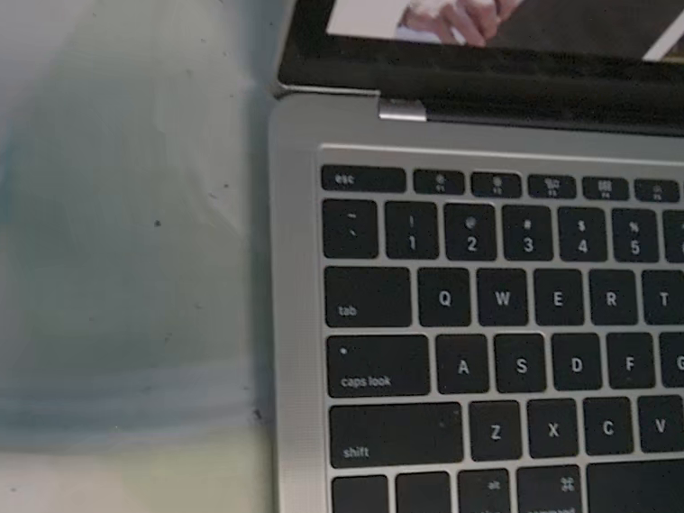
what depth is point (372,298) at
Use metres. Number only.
0.181
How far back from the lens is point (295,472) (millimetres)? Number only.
164
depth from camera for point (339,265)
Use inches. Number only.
7.1
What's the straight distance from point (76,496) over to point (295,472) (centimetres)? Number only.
6.0
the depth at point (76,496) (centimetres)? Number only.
14.8
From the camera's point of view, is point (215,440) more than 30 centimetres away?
no
